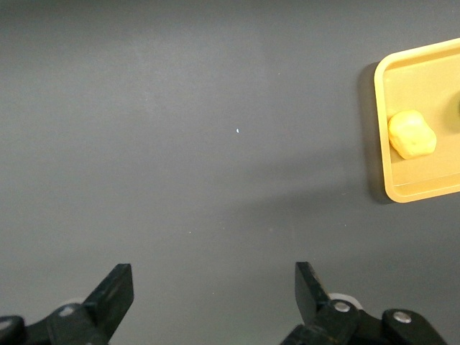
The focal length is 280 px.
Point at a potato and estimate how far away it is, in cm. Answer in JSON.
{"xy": [412, 135], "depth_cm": 46.1}
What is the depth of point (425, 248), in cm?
56.0
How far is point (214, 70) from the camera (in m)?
0.487
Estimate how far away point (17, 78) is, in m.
0.487
